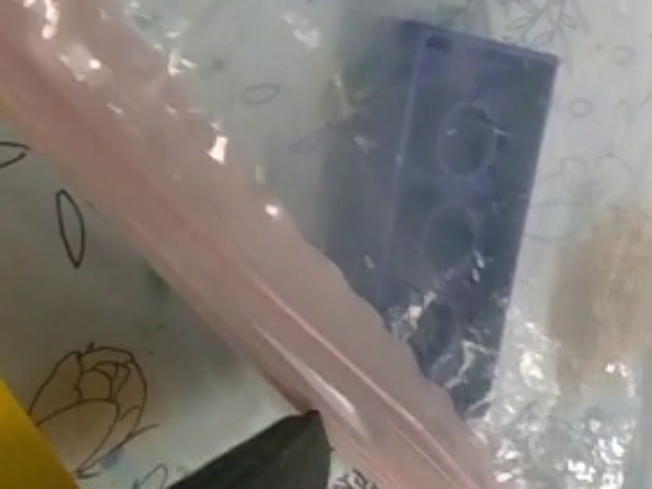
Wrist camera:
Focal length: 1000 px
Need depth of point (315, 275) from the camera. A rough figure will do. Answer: About 15 cm
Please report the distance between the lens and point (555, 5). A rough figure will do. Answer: About 18 cm
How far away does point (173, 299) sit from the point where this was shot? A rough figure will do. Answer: About 15 cm
